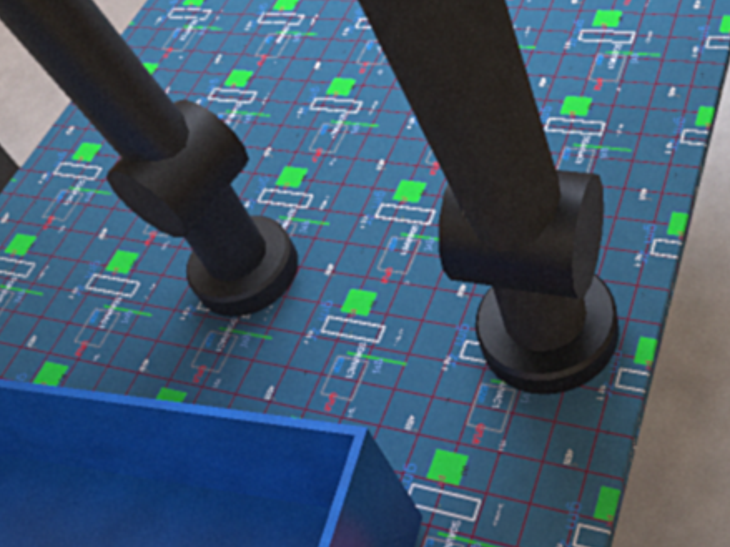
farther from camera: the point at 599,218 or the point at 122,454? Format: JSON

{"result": "point at 122,454"}

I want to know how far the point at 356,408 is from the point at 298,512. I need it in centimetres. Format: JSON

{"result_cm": 11.2}

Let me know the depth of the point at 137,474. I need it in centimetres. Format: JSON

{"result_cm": 90.1}

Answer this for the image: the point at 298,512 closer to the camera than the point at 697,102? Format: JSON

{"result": true}

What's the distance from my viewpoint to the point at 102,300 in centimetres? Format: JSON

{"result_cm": 106.6}

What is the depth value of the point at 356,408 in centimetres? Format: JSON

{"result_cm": 88.3}

